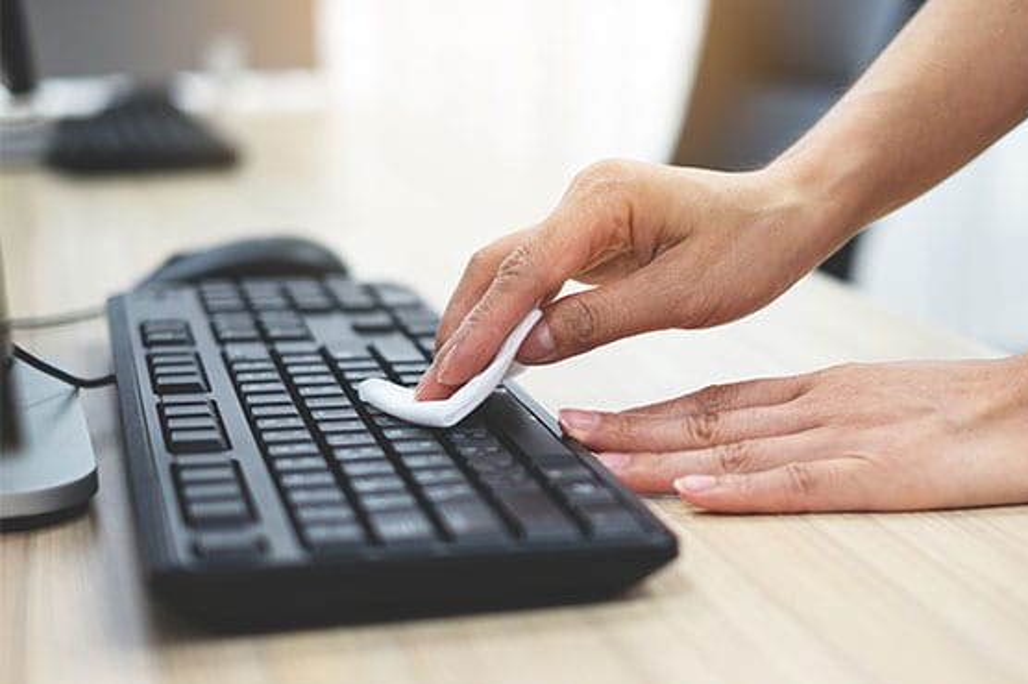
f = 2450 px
**Quick one: depth of the black keyboard located at (348,466)? Answer in millimetres. A rough figure will do. Write numbers in words.**
eight hundred thirty-one millimetres

**How long would a straight line from the black keyboard located at (348,466) to pixel (167,572) be? Answer in millimetres. A rough figure will do. Write numbers in words.**
one hundred one millimetres

**For this image, determine the depth of pixel (167,572). Answer in millimetres. A rough figure will do. Write numbers in words.**
seven hundred forty-five millimetres

**Is the camera more than 1300 millimetres away from pixel (163,488)?**
no

